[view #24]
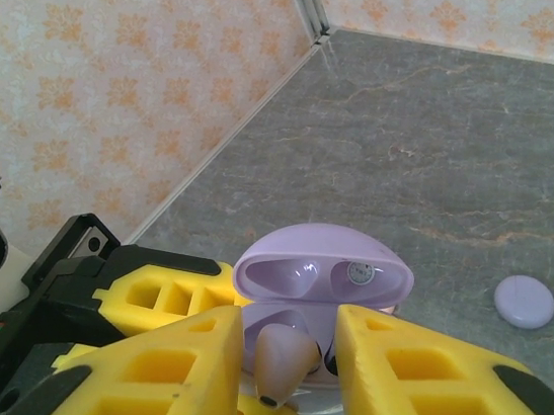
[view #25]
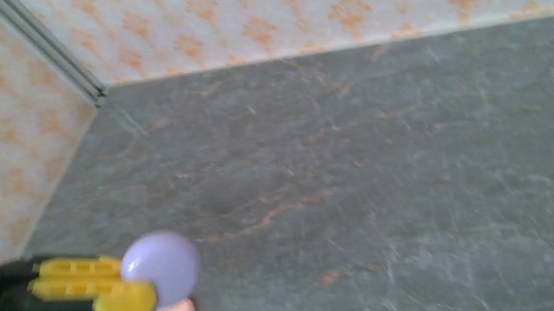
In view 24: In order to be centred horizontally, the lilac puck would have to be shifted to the left.
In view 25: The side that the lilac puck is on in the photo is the left.
